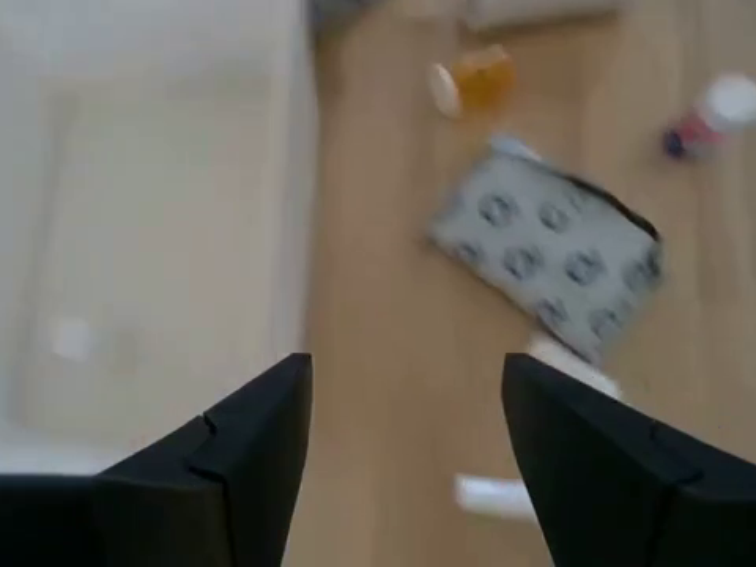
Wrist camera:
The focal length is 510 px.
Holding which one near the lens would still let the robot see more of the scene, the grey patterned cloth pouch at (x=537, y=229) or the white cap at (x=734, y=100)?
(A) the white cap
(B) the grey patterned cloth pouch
A
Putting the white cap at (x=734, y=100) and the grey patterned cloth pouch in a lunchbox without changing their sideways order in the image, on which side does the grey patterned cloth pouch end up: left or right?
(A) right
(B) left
B
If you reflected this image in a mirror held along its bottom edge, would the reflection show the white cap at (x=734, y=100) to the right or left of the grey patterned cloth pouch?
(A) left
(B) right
B
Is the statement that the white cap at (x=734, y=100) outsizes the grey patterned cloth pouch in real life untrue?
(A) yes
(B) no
A
